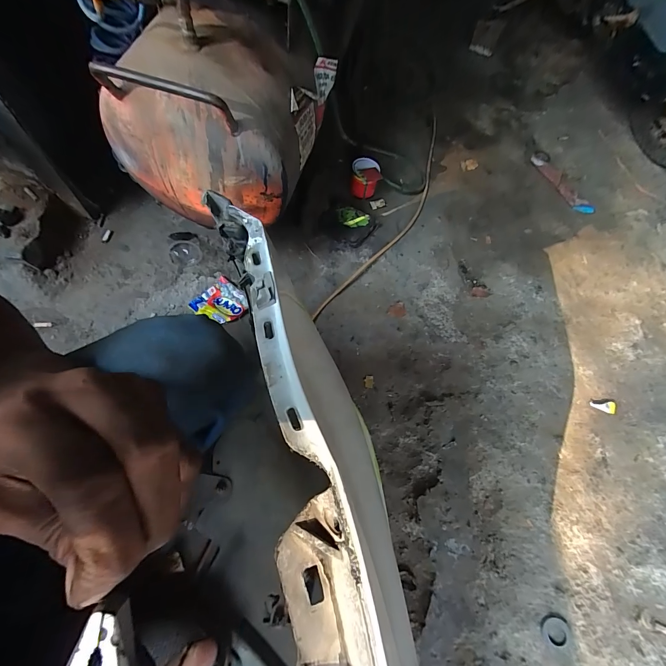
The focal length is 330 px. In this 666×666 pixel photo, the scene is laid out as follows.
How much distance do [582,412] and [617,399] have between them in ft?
0.319

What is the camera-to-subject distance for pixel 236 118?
1.406 ft

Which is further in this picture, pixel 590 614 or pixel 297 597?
pixel 590 614

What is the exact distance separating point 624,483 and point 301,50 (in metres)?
0.961

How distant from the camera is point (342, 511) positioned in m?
0.144

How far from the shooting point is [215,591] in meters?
0.518

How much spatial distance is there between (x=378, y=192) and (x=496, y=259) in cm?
35.9

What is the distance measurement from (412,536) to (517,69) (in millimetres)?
1670

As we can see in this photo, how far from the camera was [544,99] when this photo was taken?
116.5 cm

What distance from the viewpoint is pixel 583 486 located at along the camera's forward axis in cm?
61.6

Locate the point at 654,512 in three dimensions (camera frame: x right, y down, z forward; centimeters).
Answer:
(59.6, 33.3, 60.3)

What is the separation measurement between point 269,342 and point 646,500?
32.34 inches

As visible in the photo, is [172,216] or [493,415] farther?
[172,216]

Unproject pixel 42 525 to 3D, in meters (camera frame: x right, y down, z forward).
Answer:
(-0.117, 0.077, 0.130)

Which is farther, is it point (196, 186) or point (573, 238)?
point (573, 238)

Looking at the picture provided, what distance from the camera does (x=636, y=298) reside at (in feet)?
2.667

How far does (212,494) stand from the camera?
565 millimetres

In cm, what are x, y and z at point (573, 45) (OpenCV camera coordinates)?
(92.4, -110.3, 124.8)

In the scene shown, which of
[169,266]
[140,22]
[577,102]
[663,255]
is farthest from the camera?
[577,102]

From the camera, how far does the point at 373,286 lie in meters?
0.803

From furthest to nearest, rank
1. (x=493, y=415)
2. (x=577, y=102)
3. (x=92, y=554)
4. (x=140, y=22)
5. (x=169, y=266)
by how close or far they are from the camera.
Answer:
(x=577, y=102)
(x=169, y=266)
(x=493, y=415)
(x=140, y=22)
(x=92, y=554)

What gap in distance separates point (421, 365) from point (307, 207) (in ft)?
1.462

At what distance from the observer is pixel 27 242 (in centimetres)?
63.8
